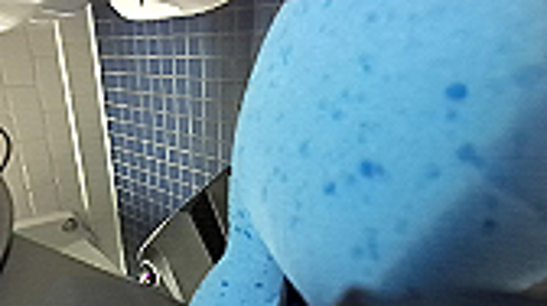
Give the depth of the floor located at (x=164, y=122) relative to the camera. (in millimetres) Roughly 849 mm
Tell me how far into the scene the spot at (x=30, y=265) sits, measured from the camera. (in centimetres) Roughly 17 cm
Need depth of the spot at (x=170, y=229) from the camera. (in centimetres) Roughly 49 cm
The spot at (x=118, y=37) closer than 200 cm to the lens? Yes
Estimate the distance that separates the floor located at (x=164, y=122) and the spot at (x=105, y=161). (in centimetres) Roughly 38 cm
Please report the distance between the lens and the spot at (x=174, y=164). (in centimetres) Roughly 87 cm
